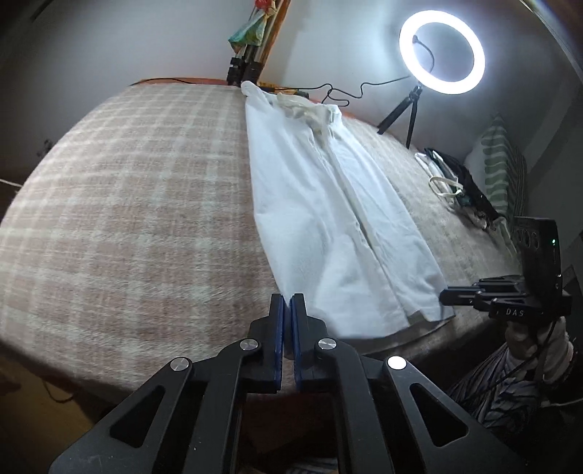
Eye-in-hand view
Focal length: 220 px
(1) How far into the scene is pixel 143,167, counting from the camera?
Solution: 188 millimetres.
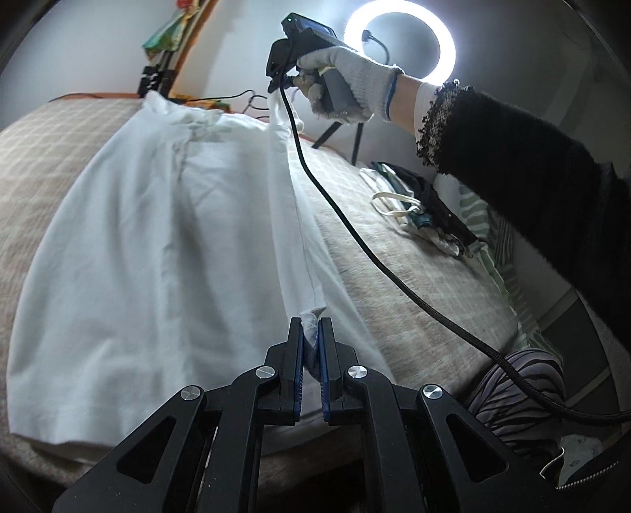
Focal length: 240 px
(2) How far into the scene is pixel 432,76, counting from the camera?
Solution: 393 millimetres.
